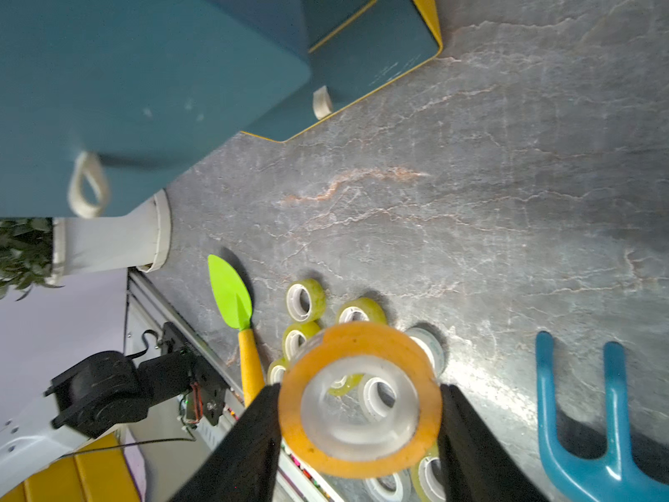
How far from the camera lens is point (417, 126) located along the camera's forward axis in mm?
217

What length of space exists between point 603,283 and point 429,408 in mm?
145

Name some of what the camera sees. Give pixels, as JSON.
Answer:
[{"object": "orange transparent tape", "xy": [361, 339]}]

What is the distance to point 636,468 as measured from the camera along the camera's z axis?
0.13 m

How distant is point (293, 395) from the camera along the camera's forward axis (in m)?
0.09

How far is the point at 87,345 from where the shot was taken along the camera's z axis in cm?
64.8

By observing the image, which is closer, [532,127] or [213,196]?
[532,127]

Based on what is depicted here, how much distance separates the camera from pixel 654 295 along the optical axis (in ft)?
0.45

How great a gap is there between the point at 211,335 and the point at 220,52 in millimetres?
436

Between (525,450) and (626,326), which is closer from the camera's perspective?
(626,326)

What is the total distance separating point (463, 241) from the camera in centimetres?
20.0

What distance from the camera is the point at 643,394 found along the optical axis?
14.3 centimetres

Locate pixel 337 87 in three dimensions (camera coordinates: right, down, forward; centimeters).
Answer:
(0.3, -12.3, 22.5)

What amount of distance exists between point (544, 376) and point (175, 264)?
0.53 metres

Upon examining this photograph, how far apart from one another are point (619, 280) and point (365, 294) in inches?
6.81

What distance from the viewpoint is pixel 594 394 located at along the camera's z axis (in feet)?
0.51

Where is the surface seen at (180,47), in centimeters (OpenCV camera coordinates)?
(-3.6, -4.5, 6.8)

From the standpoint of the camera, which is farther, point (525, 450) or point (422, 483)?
point (422, 483)
